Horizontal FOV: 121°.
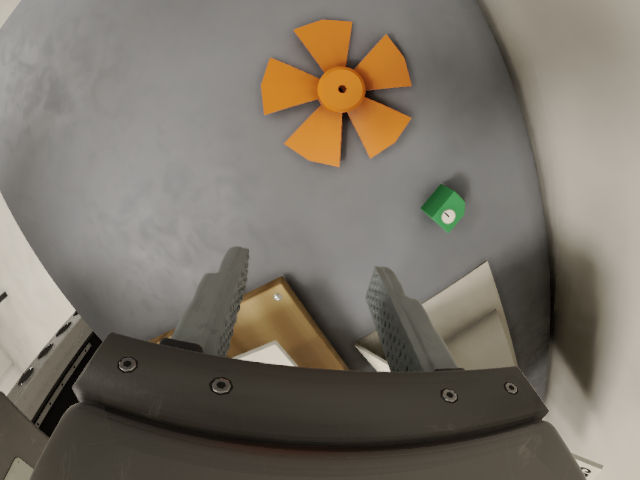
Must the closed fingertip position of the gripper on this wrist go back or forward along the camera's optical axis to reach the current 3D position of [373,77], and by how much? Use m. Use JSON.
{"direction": "forward", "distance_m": 0.089}

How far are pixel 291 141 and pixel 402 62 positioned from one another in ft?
0.415

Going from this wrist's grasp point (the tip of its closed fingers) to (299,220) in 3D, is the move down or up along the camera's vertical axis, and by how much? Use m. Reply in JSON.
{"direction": "up", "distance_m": 0.037}

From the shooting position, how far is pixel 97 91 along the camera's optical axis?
0.735 feet

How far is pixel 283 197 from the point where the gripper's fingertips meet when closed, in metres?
0.148

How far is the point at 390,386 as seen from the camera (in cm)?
6.1

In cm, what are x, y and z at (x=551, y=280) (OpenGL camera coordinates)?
(35.5, -6.2, -36.6)

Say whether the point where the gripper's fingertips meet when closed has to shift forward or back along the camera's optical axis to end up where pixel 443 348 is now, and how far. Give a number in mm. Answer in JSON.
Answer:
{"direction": "back", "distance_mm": 56}

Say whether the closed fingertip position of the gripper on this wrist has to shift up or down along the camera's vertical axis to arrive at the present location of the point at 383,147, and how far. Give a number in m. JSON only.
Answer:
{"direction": "up", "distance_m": 0.103}

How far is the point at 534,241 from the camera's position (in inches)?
12.79

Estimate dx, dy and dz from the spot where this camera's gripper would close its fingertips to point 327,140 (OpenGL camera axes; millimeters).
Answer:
(12, 106, -106)

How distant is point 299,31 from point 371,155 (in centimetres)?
13.1

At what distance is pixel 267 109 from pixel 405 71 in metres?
0.130

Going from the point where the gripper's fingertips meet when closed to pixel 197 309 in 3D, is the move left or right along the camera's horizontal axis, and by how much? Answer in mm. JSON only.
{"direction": "left", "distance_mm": 35}

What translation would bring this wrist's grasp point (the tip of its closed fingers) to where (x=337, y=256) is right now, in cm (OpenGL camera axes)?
(2.3, 0.0, -16.1)

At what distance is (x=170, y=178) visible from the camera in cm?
26.8

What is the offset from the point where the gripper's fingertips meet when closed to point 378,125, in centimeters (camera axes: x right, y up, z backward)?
(5.8, 12.1, -10.5)

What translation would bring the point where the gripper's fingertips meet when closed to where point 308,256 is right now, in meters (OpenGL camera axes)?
(-0.007, 0.001, -0.159)

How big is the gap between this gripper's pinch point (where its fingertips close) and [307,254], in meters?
0.158

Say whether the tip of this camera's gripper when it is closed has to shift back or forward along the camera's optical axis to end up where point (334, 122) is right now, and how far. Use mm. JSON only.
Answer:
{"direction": "forward", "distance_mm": 100}
